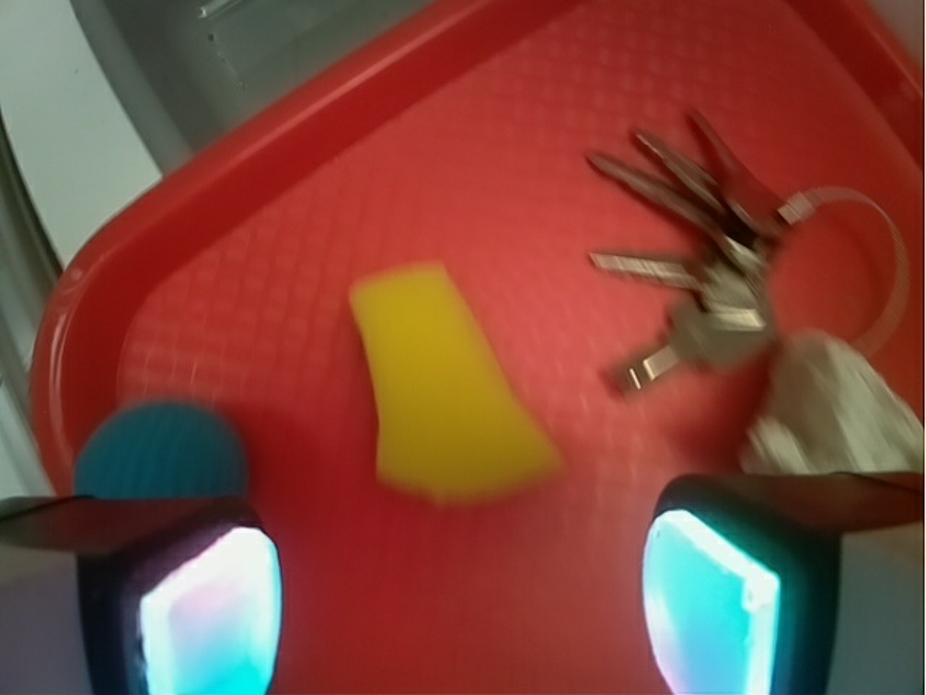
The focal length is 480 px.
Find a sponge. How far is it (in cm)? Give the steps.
Location: (440, 378)
Edges: (357, 283), (488, 496)
Apparent span = √((488 - 357)² + (496 - 283)²) = 250 px
Real span ≈ 5.7 cm
Depth = focal length · real span / apparent span = 480 · 5.7 / 250 = 10.9 cm
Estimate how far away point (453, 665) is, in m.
0.127
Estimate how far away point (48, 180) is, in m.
0.150
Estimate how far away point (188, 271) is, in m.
0.143
